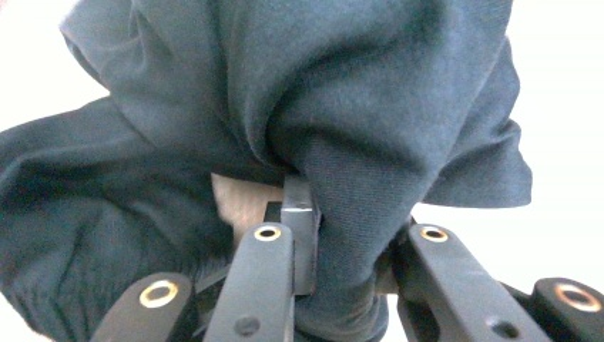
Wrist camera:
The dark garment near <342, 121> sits 2.7 in from the camera.
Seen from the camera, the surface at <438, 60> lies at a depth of 2.6 in.
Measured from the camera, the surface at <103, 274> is 4.8 in away.
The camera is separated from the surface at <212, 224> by 5.2 in.
